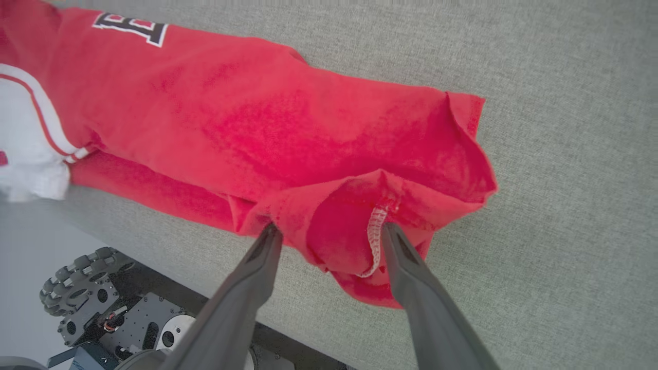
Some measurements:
Depth-wise, pixel 227,55 or the bunched red hem at 375,232: which comes first?
bunched red hem at 375,232
For the log: distance between pixel 47,126 and the bunched red hem at 375,232? Answer in centimetres.
23.6
what's the real distance pixel 98,233 to pixel 165,51
Answer in centimetres.
17.2
Find the distance between pixel 47,126 and the camera. Answer in centimetres.
17.0
Tell me the distance between pixel 126,208 and pixel 211,329. Answer in centimetres.
19.9
